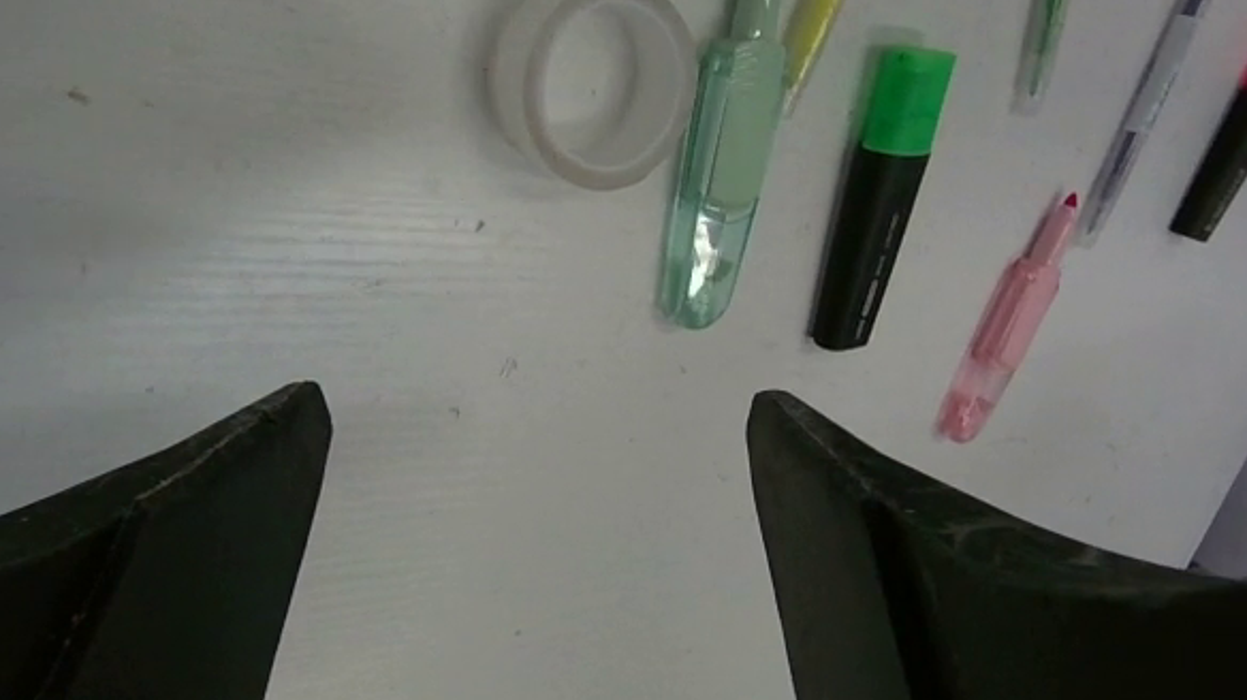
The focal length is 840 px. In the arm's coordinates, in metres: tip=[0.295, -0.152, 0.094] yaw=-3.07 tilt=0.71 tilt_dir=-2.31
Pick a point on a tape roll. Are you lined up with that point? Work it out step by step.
Tape roll: pixel (588, 80)
Where the gripper would land if it went straight down: (381, 270)
Error right in the picture ~ 0.057 m
Error up in the picture ~ 0.043 m
Picture right, in the arm's axes = (cos(yaw), sin(yaw)) = (cos(-3.07), sin(-3.07)) = (-0.997, -0.072)
Picture up, in the arm's axes = (-sin(yaw), cos(yaw)) = (0.072, -0.997)
Move = error right * picture right + error up * picture up = 0.057 * (-0.997, -0.072) + 0.043 * (0.072, -0.997) = (-0.054, -0.047) m
Goal = tip + move = (0.295, -0.152) + (-0.054, -0.047) = (0.241, -0.199) m
Length of the move = sqrt((-0.054)**2 + (-0.047)**2) = 0.072 m
Lined up (within 0.02 m)? 0.072 >= 0.02, so no
